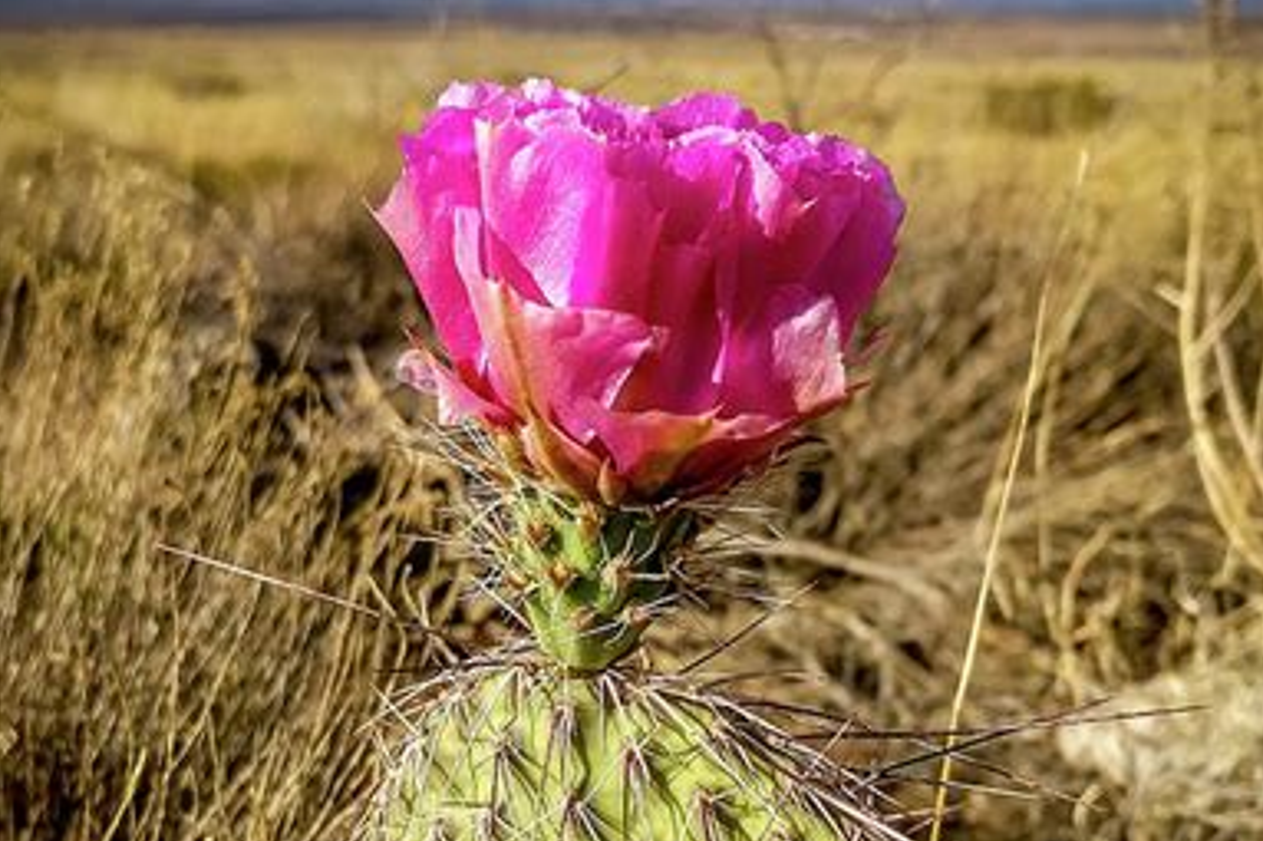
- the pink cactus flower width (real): 6.2 centimeters
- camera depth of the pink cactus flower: 29.9 centimeters
